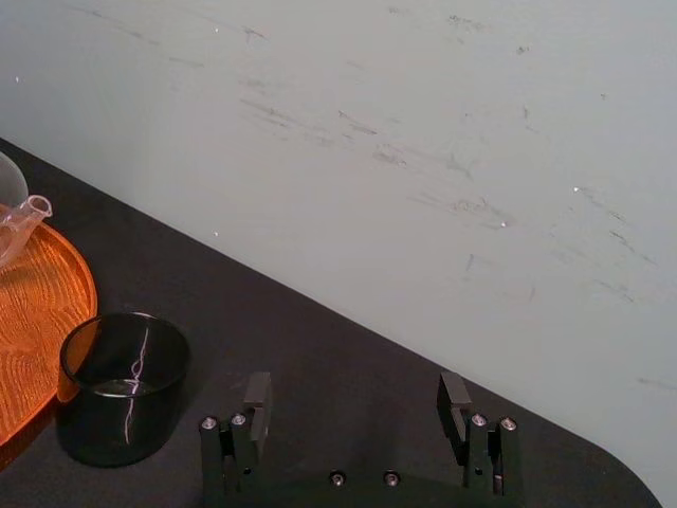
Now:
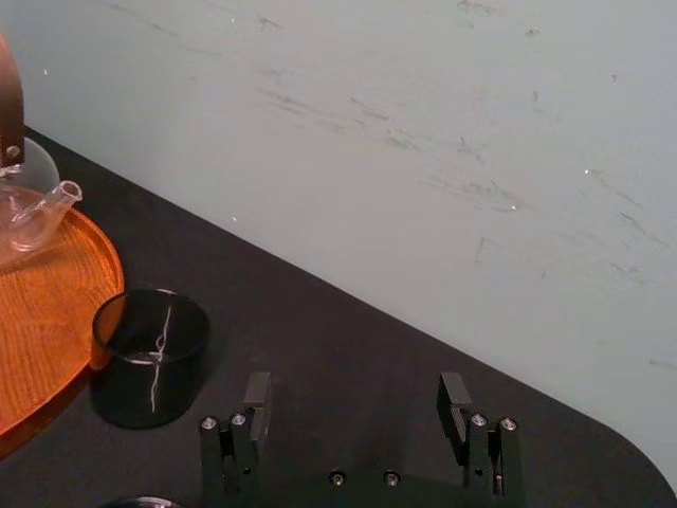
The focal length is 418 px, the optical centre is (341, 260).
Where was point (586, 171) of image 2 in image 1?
[575, 189]
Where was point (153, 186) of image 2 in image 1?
[131, 200]
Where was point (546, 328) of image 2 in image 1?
[536, 346]
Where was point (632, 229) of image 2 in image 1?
[621, 247]
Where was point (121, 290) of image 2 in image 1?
[94, 312]
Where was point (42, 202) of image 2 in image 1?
[8, 218]
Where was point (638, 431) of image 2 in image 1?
[628, 450]
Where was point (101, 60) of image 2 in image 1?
[76, 68]
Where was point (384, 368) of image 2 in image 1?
[373, 391]
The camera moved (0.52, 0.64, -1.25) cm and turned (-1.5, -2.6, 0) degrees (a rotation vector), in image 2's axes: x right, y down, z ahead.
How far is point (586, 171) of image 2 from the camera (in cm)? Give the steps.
In image 1: (575, 189)
Lens distortion: small
With the camera's turn undone = (575, 189) rotated by (1.5, 2.6, 0) degrees = (602, 176)
Shift in x = 602 − 586 = 16 px
Pixels from centre = 602 − 341 = 261 px
Depth = (focal length × move right − pixels from centre × move ahead) / shift = (418 × 0.52 − 261 × (-1.25)) / 16 = (217.36 − (-326.25)) / 16 = 543.61 / 16 = 34.0 cm
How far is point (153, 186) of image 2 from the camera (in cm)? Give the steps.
In image 1: (131, 200)
Lens distortion: small
With the camera's turn undone = (131, 200) rotated by (1.5, 2.6, 0) degrees = (153, 190)
Shift in y = 190 − 186 = 4 px, too small to triangulate
Depth ≈ 50.4 cm
